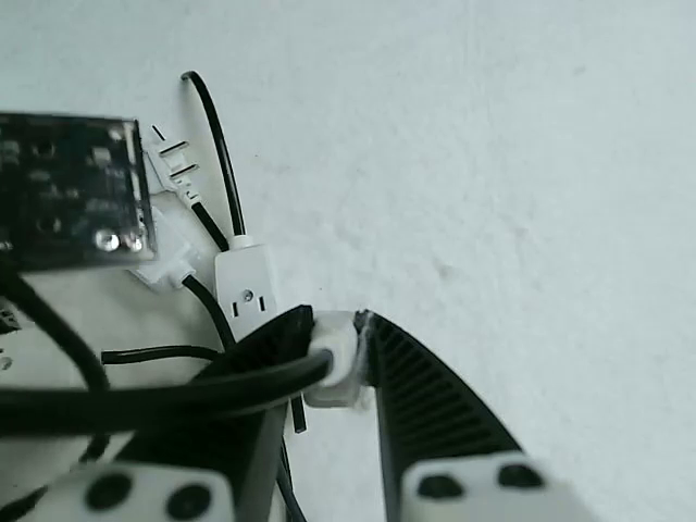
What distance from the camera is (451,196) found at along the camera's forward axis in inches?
10.42

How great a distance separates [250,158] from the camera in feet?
0.90

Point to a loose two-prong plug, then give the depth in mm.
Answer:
[175,163], 267 mm

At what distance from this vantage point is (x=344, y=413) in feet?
0.73

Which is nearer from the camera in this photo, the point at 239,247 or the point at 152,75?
the point at 239,247

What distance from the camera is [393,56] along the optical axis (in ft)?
1.00

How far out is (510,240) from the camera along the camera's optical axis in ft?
0.83

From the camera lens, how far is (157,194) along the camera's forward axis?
0.839 feet

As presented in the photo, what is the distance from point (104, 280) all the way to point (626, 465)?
25.5cm

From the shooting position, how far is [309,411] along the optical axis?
22.3 cm

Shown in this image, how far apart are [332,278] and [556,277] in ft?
0.36

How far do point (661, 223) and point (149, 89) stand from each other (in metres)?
0.29

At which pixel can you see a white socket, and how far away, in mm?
[248, 291], 223 mm

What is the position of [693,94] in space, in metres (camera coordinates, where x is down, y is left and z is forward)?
(-0.094, -0.207, 0.290)

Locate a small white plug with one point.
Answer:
(338,364)

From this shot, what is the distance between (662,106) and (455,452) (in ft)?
0.94

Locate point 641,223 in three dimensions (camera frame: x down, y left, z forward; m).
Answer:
(-0.016, -0.155, 0.257)

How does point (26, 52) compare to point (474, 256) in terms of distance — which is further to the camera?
point (26, 52)

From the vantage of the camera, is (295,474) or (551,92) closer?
(295,474)

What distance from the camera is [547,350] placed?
23.2 cm
